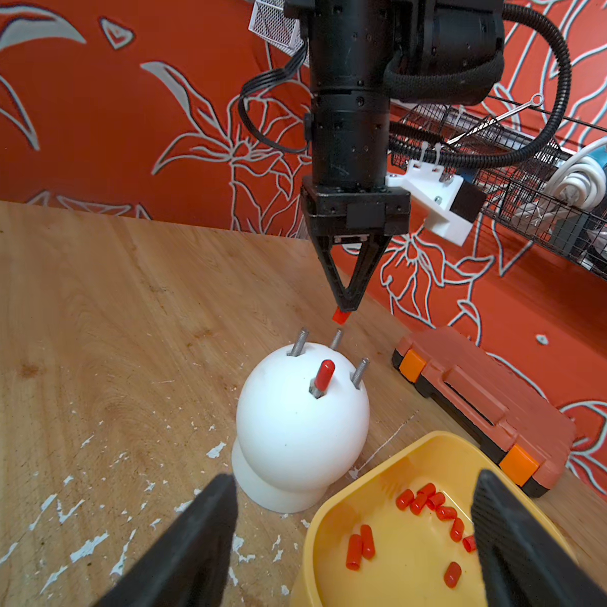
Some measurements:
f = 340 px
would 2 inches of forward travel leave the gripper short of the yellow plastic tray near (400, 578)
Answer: Yep
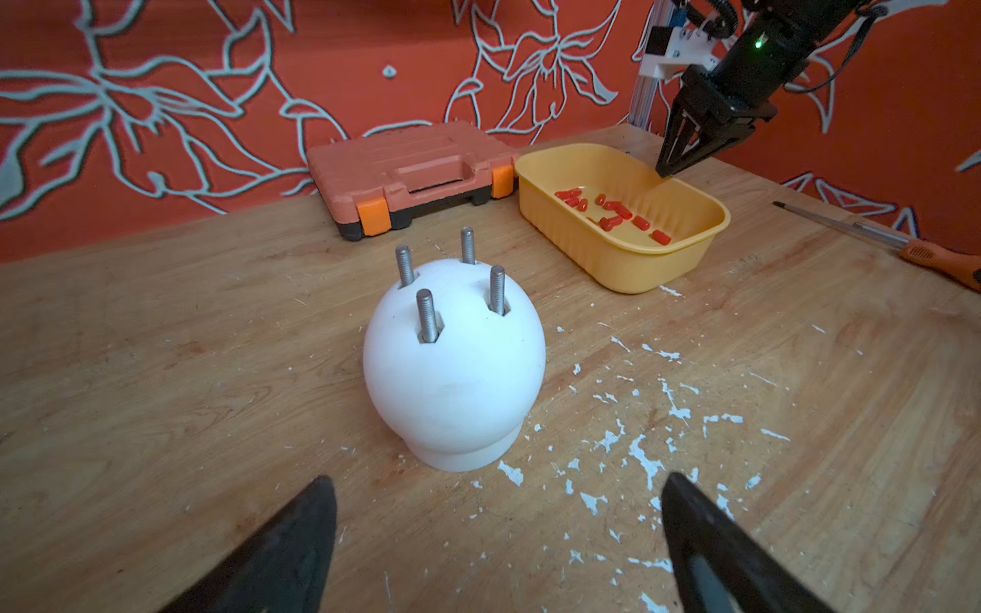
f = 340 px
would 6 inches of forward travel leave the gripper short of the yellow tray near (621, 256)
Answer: Yep
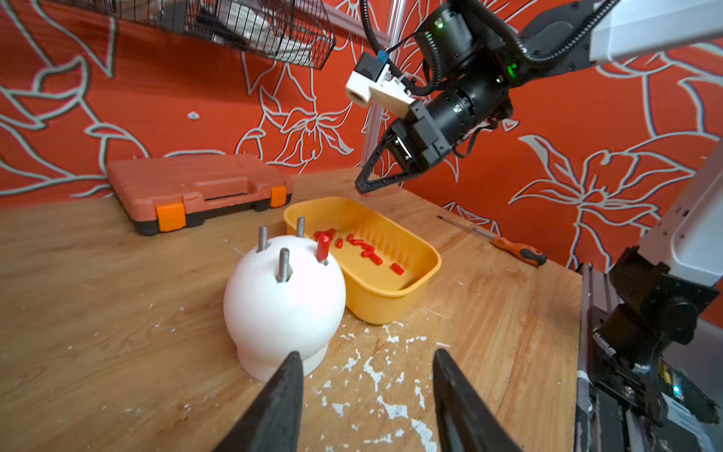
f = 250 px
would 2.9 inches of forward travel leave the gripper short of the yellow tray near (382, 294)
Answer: Yep
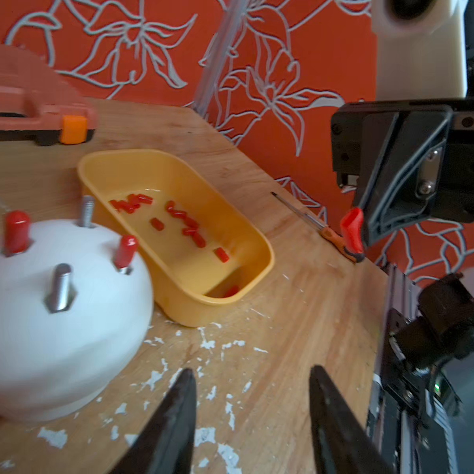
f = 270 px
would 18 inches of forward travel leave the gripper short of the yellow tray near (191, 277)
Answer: Nope
